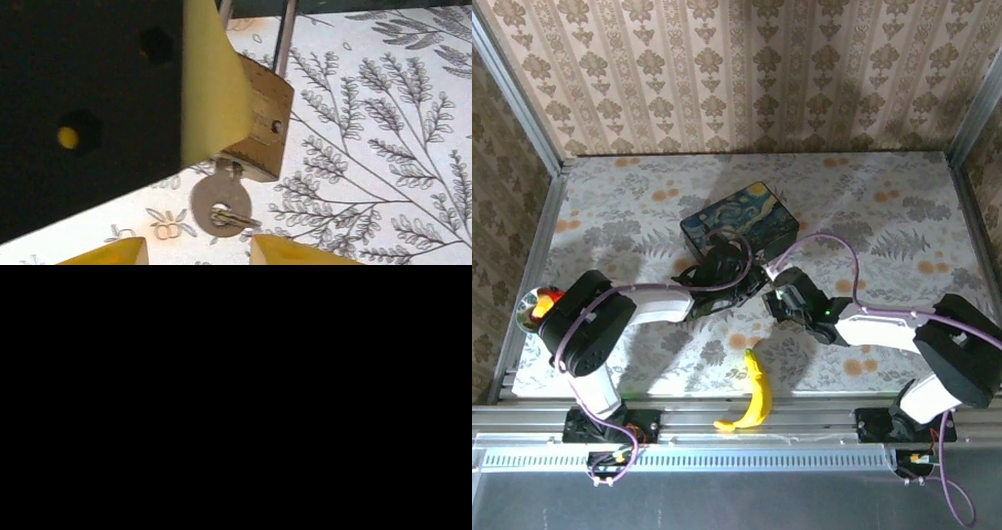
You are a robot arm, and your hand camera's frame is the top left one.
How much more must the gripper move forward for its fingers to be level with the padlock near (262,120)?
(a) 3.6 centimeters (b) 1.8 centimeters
b
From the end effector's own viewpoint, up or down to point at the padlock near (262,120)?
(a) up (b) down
a
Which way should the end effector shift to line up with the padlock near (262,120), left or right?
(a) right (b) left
a
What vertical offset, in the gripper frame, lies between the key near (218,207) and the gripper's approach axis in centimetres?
1.0 centimeters up
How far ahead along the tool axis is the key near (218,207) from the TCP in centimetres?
0.5 centimeters
